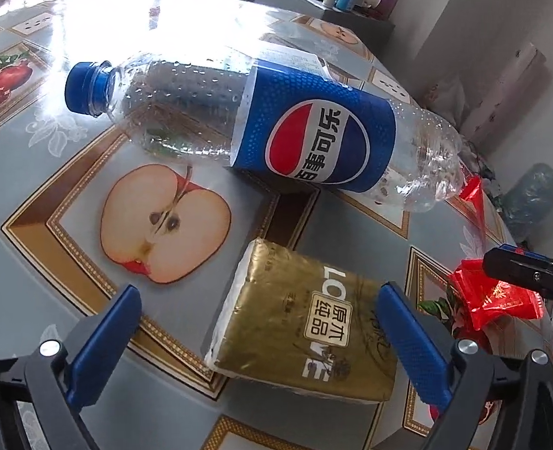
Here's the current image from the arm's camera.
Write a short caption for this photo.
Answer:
A gripper reaches around a gold packet beside an empty Pepsi bottle on a fruit-patterned tabletop.
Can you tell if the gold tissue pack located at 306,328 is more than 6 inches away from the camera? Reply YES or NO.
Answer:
NO
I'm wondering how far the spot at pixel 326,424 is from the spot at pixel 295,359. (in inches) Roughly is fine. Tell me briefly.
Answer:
~2 inches
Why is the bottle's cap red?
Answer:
The bottle's cap is actually blue, not red.
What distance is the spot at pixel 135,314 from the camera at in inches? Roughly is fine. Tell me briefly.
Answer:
Around 4 inches.
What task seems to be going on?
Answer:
Picking up the gold packet
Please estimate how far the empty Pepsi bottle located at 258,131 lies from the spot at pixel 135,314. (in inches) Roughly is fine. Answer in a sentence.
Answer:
They're about 4 inches apart.
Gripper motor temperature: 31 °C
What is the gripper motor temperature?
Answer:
31 °C
